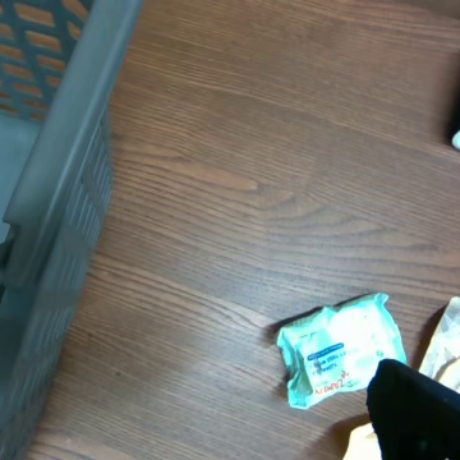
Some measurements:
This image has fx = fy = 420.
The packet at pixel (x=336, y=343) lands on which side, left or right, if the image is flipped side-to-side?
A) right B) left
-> B) left
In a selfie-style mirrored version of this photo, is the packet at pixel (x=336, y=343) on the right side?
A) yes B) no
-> B) no
